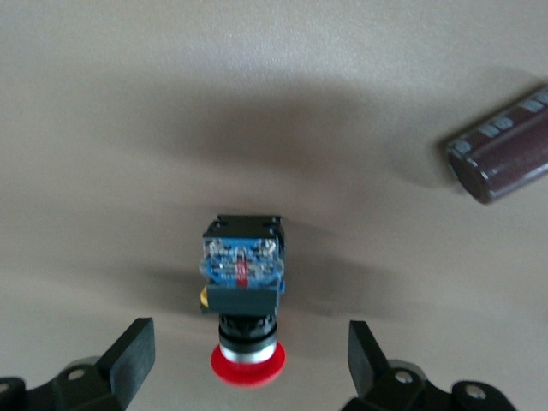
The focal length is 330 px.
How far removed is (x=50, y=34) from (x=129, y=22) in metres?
0.037

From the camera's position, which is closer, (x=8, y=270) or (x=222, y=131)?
(x=222, y=131)

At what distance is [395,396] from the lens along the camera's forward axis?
3.78 inches

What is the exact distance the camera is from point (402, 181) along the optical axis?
15.3cm

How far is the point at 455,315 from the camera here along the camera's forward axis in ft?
0.575

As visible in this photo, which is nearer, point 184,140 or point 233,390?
point 184,140

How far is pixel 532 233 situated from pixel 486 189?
0.052 meters

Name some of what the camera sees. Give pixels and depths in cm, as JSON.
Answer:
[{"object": "red button", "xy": [243, 299], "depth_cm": 14.9}]

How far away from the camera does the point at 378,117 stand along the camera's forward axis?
0.145 meters

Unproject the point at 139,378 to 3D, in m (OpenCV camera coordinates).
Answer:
(-0.056, 0.070, 0.133)

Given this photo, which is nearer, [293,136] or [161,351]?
[293,136]

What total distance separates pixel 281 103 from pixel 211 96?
0.101ft

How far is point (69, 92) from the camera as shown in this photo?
15.0 centimetres

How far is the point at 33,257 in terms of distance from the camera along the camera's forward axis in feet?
0.595

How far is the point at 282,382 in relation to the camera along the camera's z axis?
0.200m

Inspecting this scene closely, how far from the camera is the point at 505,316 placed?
0.569 feet

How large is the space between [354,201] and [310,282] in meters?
0.049

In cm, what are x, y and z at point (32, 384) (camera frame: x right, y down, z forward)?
(-15.8, 11.5, 21.4)
